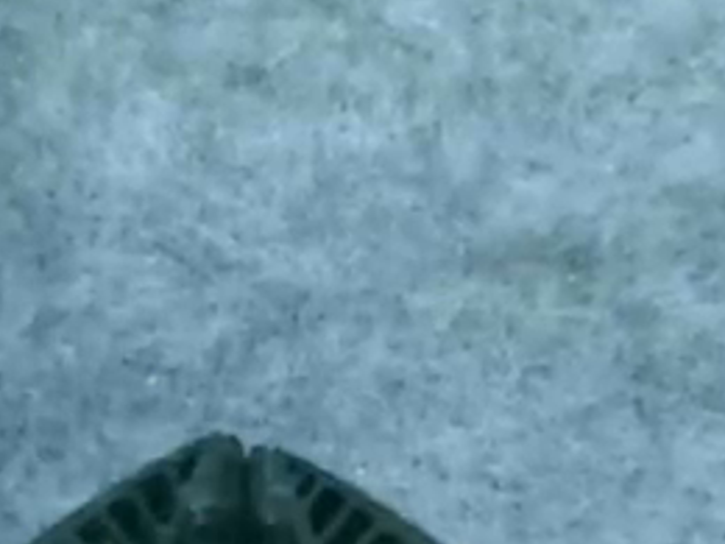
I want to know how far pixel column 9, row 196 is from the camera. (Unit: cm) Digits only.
14.3
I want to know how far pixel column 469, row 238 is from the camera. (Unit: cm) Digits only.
14.0
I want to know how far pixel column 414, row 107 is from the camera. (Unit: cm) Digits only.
14.2
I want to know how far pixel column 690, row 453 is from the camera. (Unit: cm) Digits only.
13.6
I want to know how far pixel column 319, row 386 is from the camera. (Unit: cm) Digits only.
13.9
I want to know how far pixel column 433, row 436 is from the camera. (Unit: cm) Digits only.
13.8
